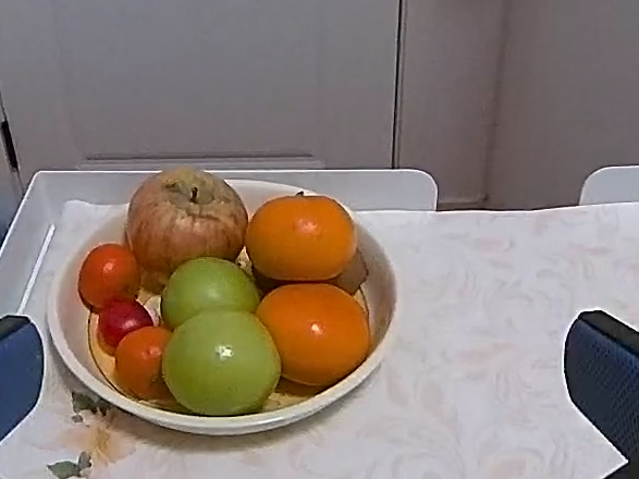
Horizontal move in the image needed to bring the small orange located at 317,328 to the wrinkled brown apple located at 184,216: left.
The way the wrinkled brown apple located at 184,216 must go, vertically in the frame, to land at the green apple located at 220,358 is down.
If the robot picked up the small orange located at 317,328, it would carry it to the green apple located at 220,358 by moving it to the left in the frame.
The way the wrinkled brown apple located at 184,216 must go, vertically in the frame, to land at the small orange located at 317,328 is down.
